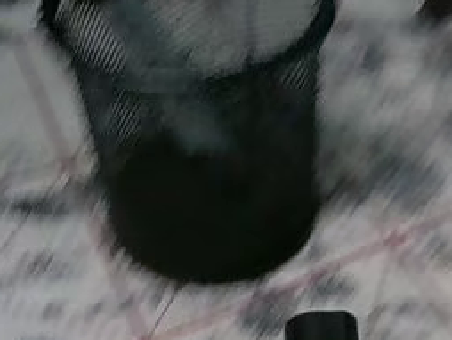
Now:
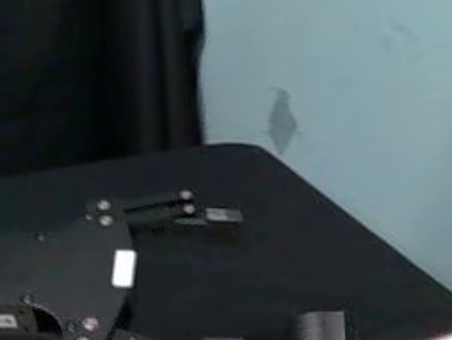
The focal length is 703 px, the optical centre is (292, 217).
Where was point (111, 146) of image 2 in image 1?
out of view
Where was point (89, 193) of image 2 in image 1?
out of view
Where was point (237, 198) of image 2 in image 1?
out of view
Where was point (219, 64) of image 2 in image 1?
out of view
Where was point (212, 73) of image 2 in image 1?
out of view
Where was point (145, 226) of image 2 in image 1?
out of view
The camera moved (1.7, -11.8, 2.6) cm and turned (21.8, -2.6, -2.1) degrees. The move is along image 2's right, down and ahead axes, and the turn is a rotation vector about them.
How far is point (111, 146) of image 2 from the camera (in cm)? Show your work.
In image 1: out of view, so can't triangulate
Depth ≈ 99.1 cm
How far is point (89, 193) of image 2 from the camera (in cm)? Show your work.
In image 1: out of view, so can't triangulate
Depth ≈ 73.3 cm
